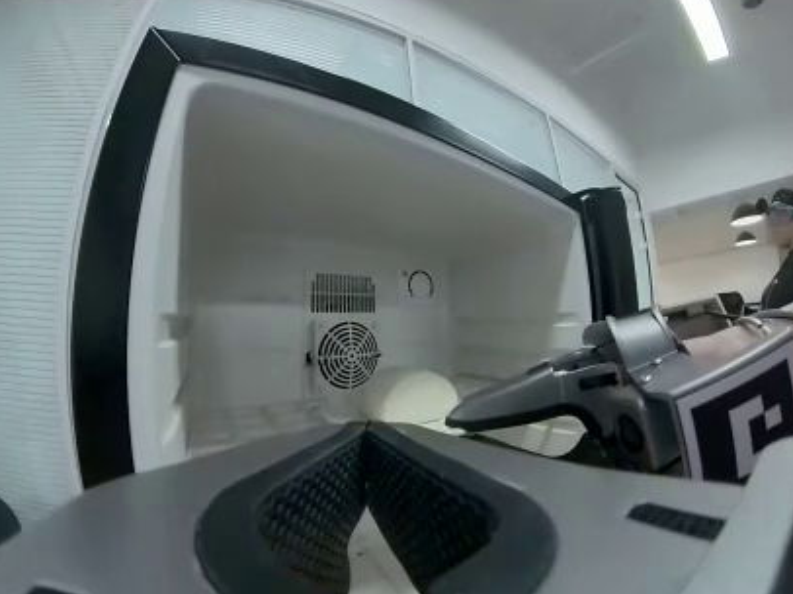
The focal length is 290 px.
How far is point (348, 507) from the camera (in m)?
0.09
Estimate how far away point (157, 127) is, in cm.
9.3
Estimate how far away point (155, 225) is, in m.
0.09
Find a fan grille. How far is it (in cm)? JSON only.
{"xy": [346, 352], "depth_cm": 33.9}
